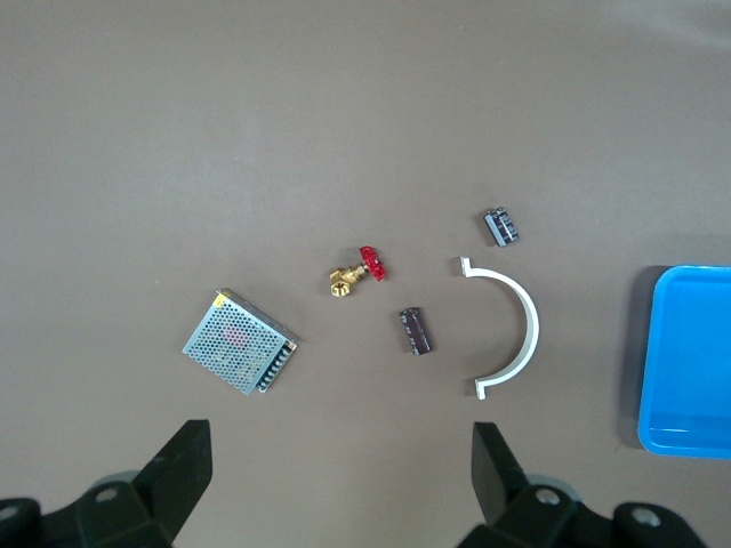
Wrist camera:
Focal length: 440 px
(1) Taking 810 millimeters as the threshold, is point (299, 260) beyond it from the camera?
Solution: no
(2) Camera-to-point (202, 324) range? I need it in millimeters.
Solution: ~602 millimeters
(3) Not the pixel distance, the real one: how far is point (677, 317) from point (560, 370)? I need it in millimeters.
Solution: ~177 millimeters
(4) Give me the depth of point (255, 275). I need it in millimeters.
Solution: ~626 millimeters
